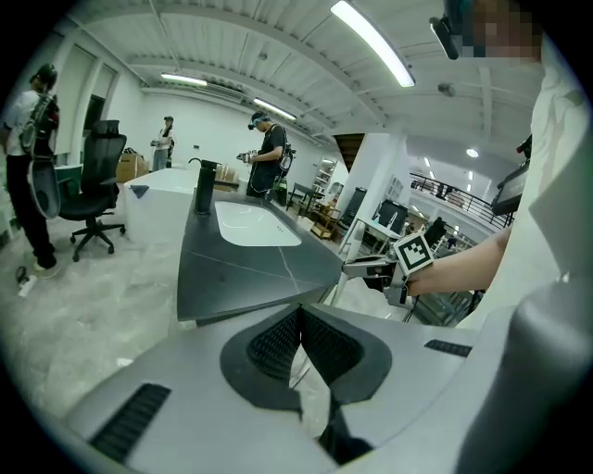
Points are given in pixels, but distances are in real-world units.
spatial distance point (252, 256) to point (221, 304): 15.1 centimeters
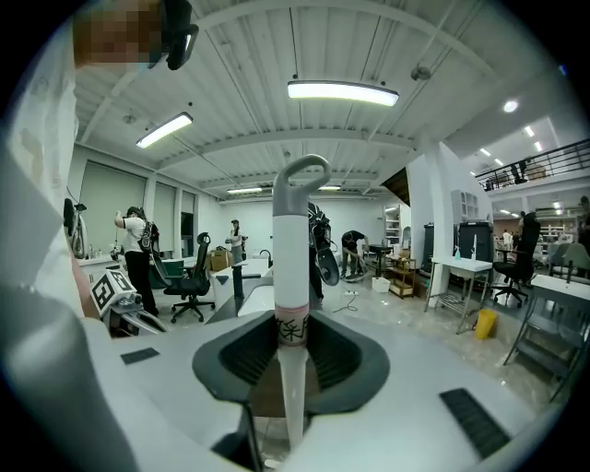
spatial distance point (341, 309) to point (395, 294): 117.7 centimeters
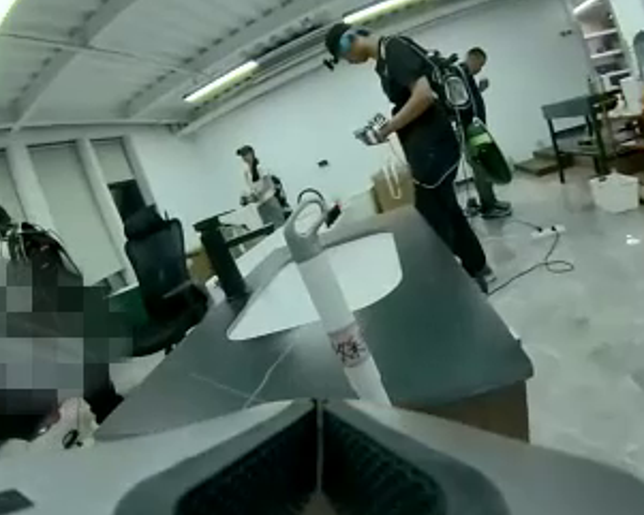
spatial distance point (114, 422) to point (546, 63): 535.3 centimeters
